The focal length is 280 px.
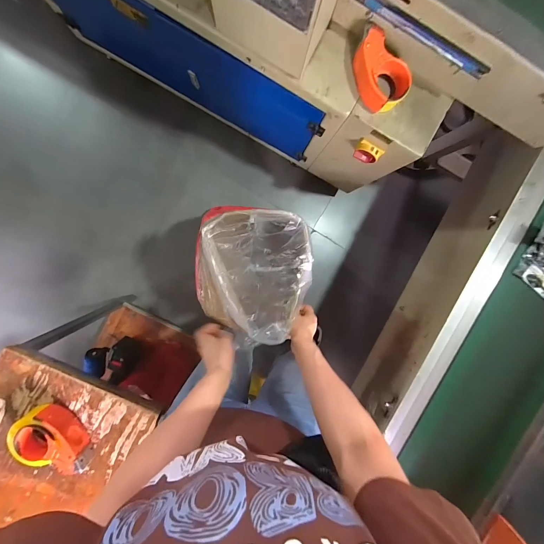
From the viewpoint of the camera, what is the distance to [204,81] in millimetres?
1014

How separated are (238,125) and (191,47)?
0.29 metres

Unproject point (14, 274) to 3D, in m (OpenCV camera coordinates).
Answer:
(-1.237, 0.015, 1.329)

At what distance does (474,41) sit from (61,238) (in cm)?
167.2

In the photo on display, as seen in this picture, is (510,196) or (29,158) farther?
(29,158)

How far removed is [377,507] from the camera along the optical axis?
27.0 cm

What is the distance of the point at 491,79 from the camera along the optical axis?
549 mm

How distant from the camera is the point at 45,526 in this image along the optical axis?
23.4cm

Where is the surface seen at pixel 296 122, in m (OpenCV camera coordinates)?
(0.094, -0.564, 1.040)

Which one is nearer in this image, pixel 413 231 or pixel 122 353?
pixel 122 353

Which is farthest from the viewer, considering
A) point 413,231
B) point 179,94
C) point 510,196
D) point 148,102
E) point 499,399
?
point 413,231

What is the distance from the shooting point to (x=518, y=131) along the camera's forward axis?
650 millimetres

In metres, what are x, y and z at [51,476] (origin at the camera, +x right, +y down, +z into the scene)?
(-0.528, 0.490, 0.663)

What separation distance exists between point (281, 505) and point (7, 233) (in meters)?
1.62

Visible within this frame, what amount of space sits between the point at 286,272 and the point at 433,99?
55.0 cm

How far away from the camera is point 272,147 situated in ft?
3.77

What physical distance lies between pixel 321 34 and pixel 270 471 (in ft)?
2.61

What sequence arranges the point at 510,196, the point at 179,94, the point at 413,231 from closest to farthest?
1. the point at 510,196
2. the point at 179,94
3. the point at 413,231

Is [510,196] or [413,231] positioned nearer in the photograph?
[510,196]

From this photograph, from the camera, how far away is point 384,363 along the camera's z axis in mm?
844

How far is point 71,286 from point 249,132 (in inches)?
46.89

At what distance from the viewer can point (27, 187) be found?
123.2cm

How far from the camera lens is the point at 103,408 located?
65.3 centimetres
